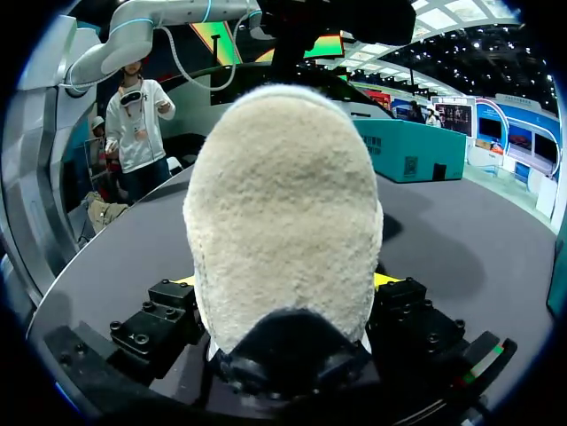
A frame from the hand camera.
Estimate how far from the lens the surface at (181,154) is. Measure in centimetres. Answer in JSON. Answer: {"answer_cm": 226.8}
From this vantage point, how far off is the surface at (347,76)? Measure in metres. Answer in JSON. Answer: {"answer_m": 4.995}
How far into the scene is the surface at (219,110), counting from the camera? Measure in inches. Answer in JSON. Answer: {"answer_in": 85.7}
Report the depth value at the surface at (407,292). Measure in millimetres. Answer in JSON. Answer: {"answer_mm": 65}
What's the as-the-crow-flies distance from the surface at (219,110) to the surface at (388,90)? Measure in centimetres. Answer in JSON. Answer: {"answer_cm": 596.1}
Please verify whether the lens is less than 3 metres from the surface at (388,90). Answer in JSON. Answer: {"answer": false}
